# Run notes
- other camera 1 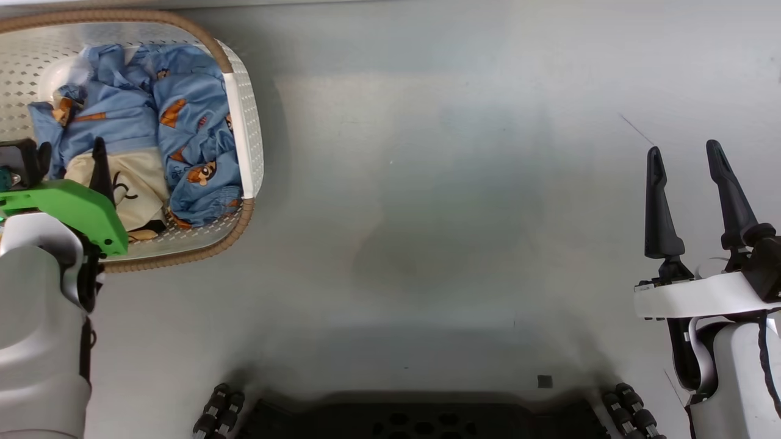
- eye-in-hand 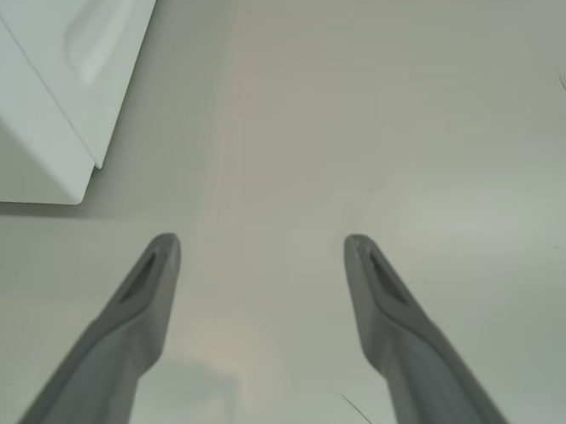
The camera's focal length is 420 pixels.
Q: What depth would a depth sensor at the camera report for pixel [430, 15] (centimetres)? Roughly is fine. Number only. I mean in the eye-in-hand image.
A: 55
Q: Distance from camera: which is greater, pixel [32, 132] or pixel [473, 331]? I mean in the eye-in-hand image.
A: pixel [473, 331]
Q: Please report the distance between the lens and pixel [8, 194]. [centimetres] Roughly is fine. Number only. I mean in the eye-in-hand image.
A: 35
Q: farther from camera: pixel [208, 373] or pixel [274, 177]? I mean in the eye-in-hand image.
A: pixel [274, 177]
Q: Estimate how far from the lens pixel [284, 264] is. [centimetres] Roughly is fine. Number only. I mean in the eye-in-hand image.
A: 37
